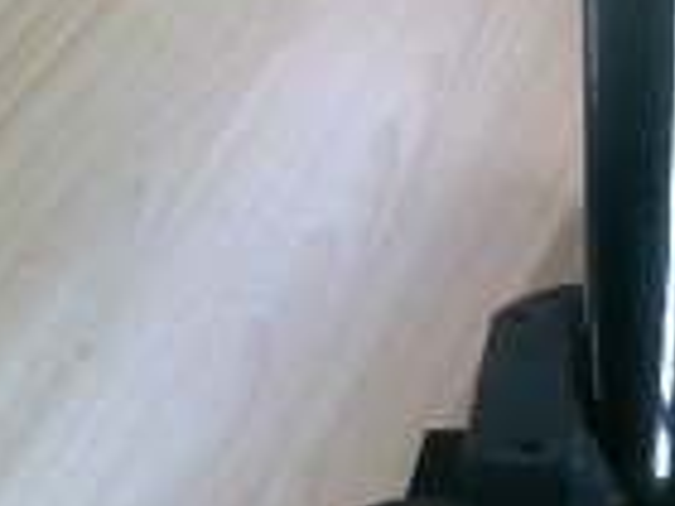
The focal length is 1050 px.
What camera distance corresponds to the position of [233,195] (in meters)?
0.397

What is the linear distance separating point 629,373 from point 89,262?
315mm

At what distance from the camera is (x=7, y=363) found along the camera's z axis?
1.220ft

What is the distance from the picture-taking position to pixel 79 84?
409 mm

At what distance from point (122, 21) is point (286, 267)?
0.362 feet

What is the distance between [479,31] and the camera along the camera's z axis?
1.403ft

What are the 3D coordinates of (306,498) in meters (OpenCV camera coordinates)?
(-0.010, 0.083, 0.360)

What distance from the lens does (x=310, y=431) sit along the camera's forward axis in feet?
1.208

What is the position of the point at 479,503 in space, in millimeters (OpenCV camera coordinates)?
(11, 19, 76)

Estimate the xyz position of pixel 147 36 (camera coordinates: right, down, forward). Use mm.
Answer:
(-65, -78, 417)

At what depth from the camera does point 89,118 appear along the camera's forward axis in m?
0.404

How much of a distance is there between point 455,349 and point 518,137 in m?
0.091

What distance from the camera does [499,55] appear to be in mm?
424

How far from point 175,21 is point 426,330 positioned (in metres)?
0.148

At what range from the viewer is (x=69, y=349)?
374 mm

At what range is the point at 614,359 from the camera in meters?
0.091

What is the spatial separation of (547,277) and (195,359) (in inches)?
5.11

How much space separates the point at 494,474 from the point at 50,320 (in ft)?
1.047
